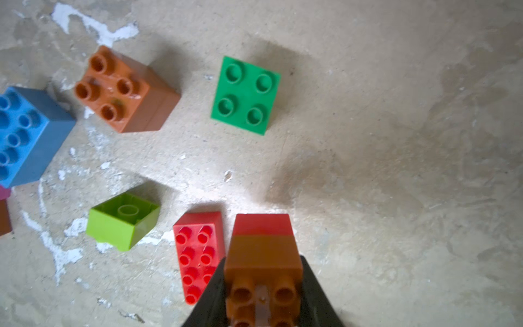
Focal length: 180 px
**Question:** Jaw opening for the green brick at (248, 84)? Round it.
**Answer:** 3 cm

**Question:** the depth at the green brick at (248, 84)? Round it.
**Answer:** 10 cm

